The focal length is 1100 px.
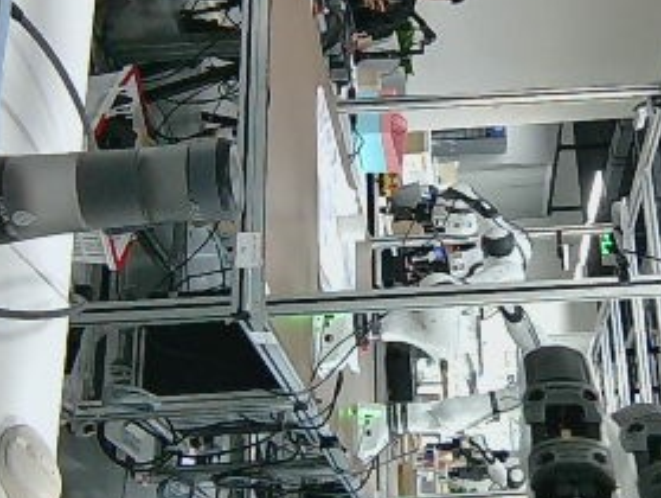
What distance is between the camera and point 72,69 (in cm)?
125.6

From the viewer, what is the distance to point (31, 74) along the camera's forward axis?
114.9 cm

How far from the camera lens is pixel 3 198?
1.003 meters

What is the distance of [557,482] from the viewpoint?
0.205m

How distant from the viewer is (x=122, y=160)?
1.009m

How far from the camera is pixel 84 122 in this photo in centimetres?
119.2
